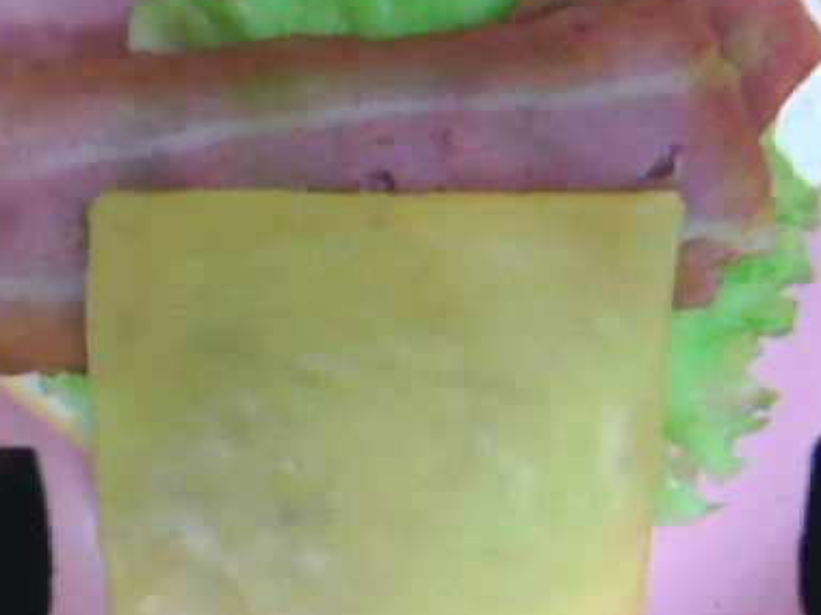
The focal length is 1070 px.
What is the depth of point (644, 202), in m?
0.155
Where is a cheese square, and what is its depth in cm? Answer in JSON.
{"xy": [378, 403], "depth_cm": 14.2}
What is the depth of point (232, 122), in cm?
15.1
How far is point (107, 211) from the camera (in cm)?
13.8
